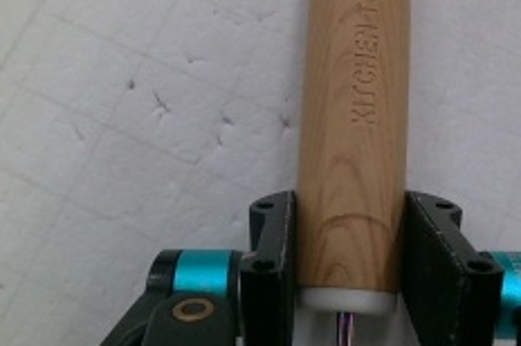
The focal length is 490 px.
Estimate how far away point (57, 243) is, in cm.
11.2
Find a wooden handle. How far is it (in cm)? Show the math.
Pixel: (351, 180)
Edges: (304, 110), (405, 116)
Size in pixels = √((405 − 304)² + (116 − 110)²) = 101 px
Actual size ≈ 1.9 cm
Distance = focal length × actual size ÷ size in pixels = 490 × 1.9 ÷ 101 = 9.2 cm
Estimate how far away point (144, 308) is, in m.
0.072
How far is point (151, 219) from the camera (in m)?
0.114
